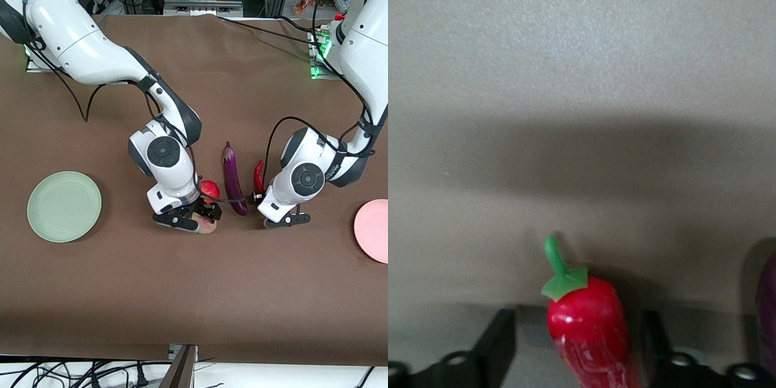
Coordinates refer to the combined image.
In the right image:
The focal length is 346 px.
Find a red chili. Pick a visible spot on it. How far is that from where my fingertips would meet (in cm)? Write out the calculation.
Where the fingertips would meet: pixel (578, 327), depth: about 16.4 cm
Red chili: pixel (590, 340), depth: about 13.3 cm
Forward = object depth - fingertip depth = 13.3 - 16.4 = -3.1 cm
Right of the fingertips: about 0.7 cm
Down from the fingertips: about -0.7 cm
Total distance = sqrt(forward^2 + right^2 + down^2) = sqrt((-3.1)^2 + 0.7^2 + (-0.7)^2) = 3.3 cm
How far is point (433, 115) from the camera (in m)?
0.13
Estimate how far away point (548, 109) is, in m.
0.13
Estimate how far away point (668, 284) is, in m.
0.15
